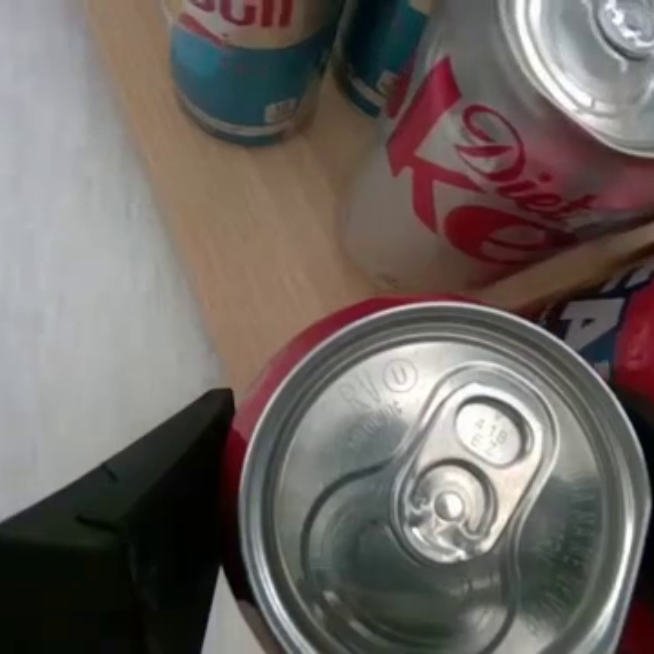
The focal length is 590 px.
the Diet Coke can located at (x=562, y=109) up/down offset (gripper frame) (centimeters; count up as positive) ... 5
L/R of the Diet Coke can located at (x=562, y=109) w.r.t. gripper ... right
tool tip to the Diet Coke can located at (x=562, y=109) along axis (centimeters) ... 1
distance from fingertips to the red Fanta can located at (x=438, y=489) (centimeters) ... 3
